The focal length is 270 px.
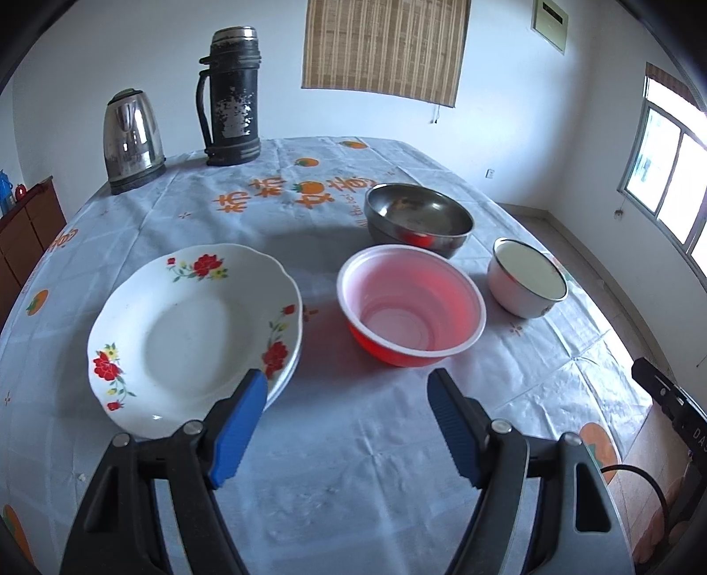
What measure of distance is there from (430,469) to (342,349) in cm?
11.6

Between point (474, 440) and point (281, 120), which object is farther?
point (281, 120)

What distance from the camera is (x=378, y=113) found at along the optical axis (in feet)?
5.223

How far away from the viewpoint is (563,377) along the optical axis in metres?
0.209

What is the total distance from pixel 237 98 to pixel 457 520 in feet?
2.286

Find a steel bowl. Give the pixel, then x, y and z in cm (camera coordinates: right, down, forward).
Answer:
(418, 221), at (8.9, -9.9, 31.4)

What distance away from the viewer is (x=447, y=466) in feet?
0.508

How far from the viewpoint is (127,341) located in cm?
16.6

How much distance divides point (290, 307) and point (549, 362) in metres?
0.264

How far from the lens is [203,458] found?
0.062 meters

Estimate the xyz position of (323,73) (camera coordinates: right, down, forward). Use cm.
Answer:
(-14.7, -152.1, 131.5)

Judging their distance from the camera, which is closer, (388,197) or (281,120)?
(388,197)

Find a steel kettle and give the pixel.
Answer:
(131, 142)

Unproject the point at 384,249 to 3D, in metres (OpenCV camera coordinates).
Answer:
(0.034, -0.046, 0.231)

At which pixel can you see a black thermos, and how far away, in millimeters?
(232,97), 400 millimeters

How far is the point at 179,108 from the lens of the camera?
3.839 ft

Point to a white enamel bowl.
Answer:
(526, 279)

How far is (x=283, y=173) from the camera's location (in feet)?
1.540

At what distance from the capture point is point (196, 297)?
0.703 ft

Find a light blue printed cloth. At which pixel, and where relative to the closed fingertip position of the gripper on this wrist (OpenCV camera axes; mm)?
(345, 487), offset (0, 82, 12)

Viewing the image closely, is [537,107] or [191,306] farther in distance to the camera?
[537,107]

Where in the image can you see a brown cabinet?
[22,235]

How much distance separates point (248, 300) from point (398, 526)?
20.2cm
